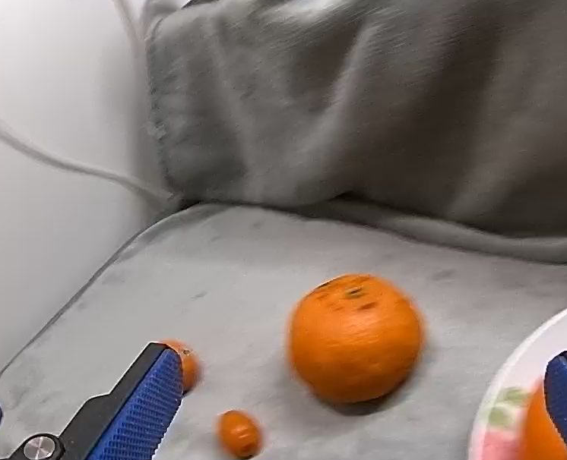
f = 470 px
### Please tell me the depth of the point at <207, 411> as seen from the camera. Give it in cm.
28.0

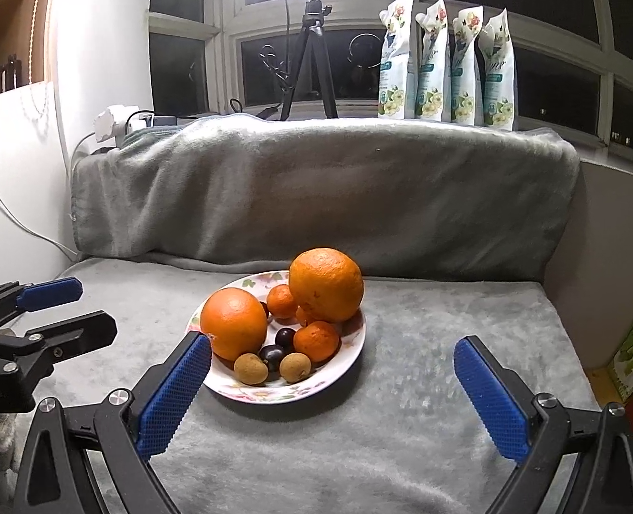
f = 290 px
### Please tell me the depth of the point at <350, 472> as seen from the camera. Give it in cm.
16.8

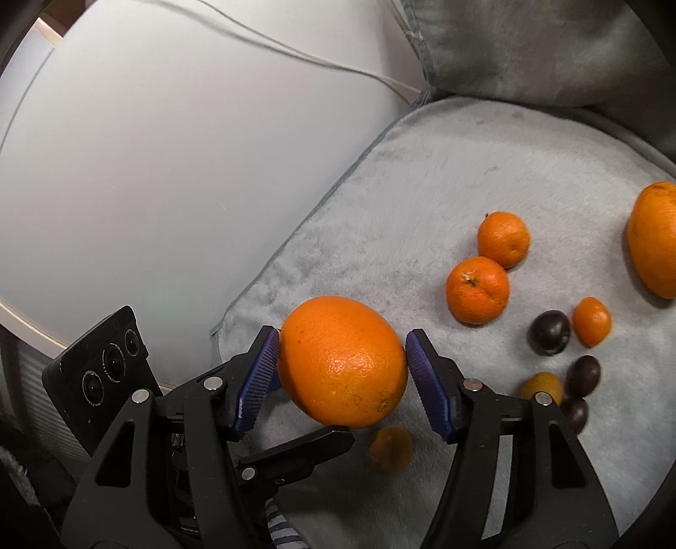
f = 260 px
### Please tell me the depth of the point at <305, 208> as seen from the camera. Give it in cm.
30.1

